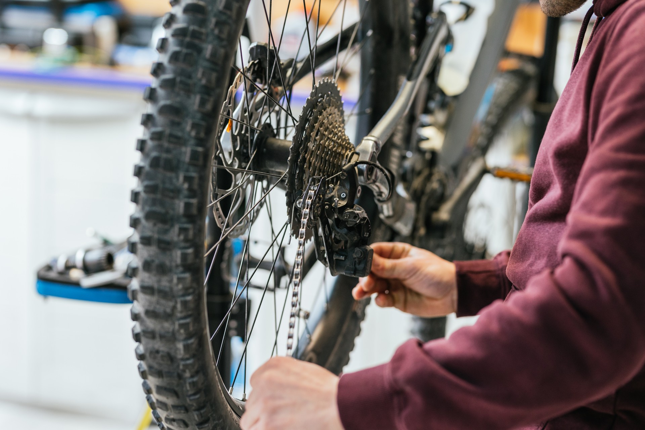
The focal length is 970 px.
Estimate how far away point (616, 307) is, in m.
0.774
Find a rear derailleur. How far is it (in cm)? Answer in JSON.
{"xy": [340, 225], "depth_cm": 102.9}
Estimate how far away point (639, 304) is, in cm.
78.1
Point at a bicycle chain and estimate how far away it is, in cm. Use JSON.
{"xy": [299, 263], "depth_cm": 98.6}
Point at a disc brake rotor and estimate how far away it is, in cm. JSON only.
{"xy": [237, 153], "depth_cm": 103.6}
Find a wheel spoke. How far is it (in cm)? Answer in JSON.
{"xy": [255, 317], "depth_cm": 112.1}
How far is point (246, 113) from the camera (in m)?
1.047
